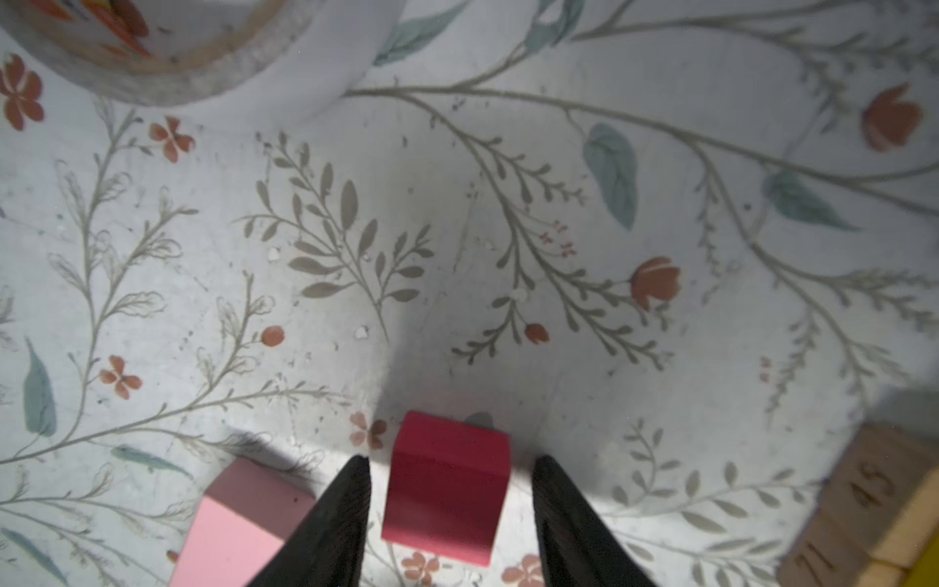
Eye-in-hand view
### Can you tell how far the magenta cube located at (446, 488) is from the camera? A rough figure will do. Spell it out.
Eight centimetres

